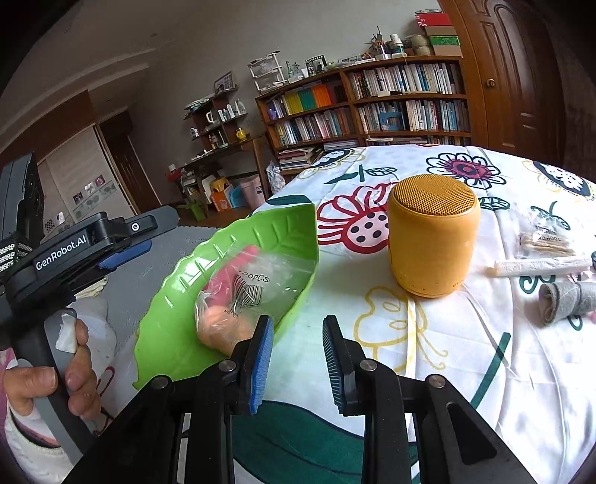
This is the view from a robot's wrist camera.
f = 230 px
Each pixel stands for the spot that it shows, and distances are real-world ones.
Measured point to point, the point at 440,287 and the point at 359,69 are 162.2 cm apart.
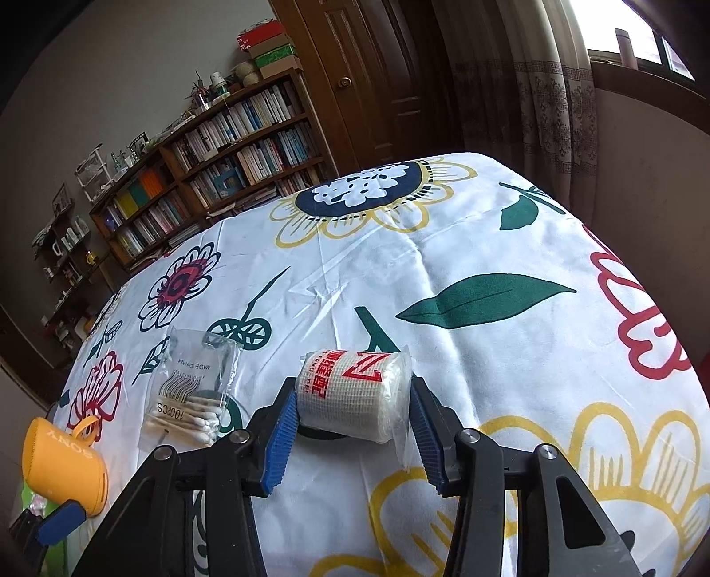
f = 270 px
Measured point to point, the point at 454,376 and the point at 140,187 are 191.3 cm apart.
